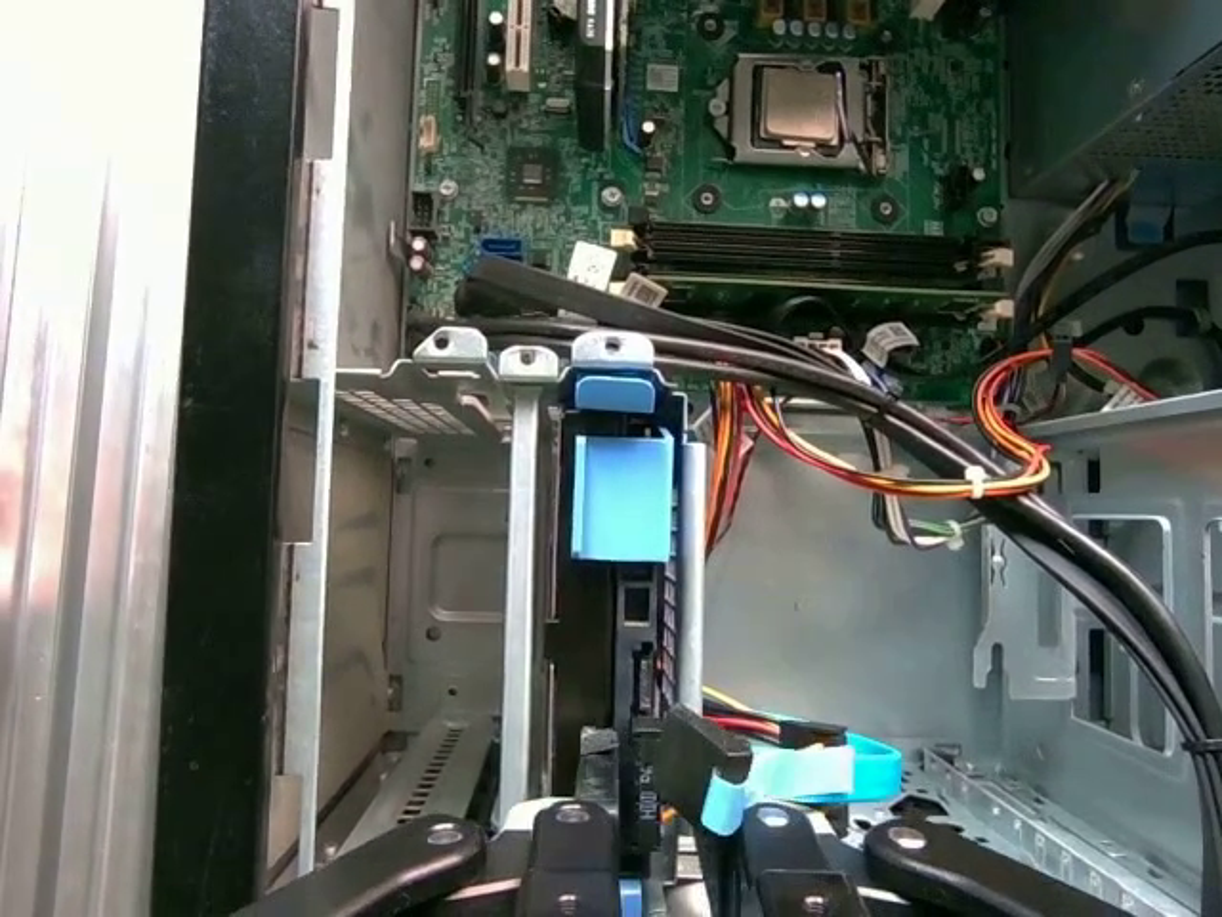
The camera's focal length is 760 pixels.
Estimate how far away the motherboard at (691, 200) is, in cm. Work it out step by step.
Physical size ≈ 24.4 cm
Opposite edges: (411, 200), (1003, 200)
Size in the image = 1003 − 411 = 592 px
Distance from the camera = focal length × physical size ÷ size in the image = 760 × 24.4 ÷ 592 = 31.3 cm
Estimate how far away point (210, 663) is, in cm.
13.5
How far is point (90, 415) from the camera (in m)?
0.309
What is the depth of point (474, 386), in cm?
18.3
